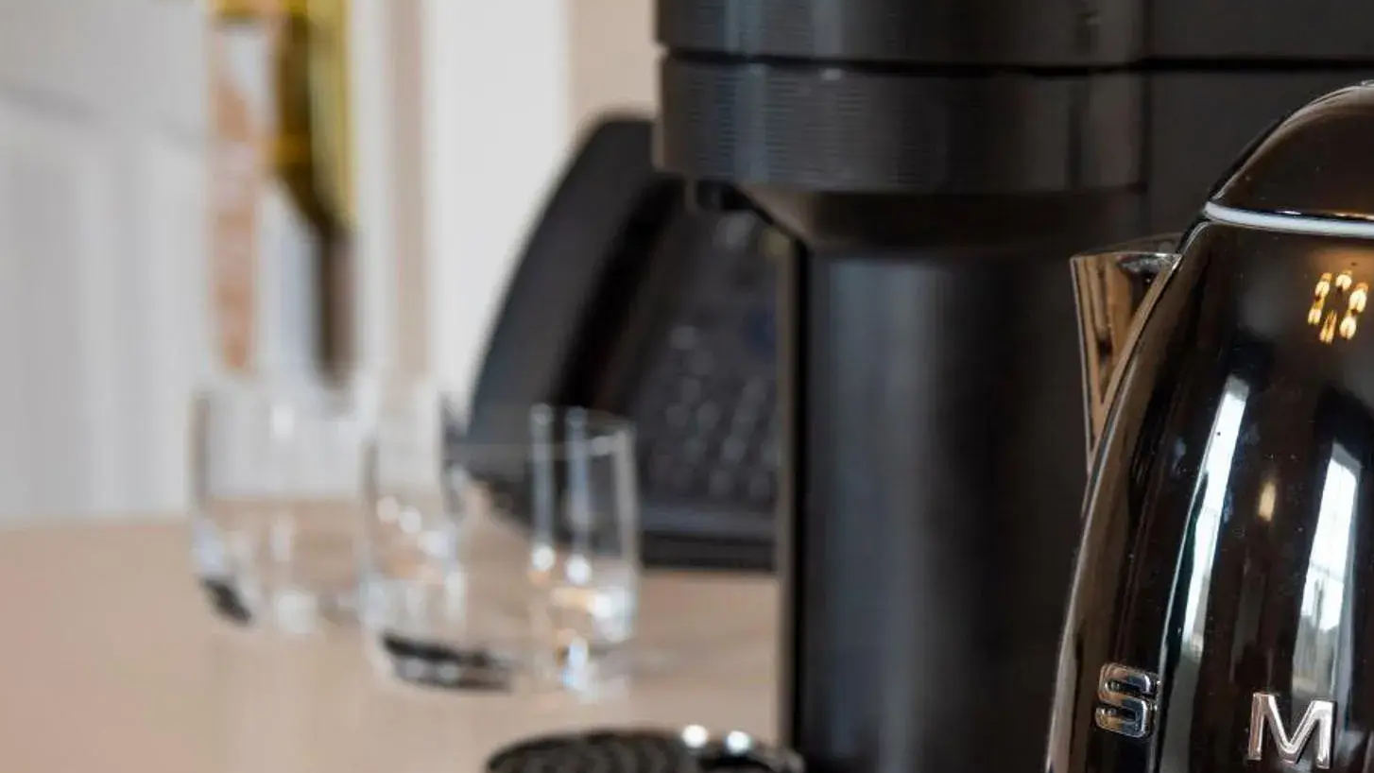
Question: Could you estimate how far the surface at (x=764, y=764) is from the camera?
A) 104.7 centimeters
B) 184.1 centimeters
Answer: A

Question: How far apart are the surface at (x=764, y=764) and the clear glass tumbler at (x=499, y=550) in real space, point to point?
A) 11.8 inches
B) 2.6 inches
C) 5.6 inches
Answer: A

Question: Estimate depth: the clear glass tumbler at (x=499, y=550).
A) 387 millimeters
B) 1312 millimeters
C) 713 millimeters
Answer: B

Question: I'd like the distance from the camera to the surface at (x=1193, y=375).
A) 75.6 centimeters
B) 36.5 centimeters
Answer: A

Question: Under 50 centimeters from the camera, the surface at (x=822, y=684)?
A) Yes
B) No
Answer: B

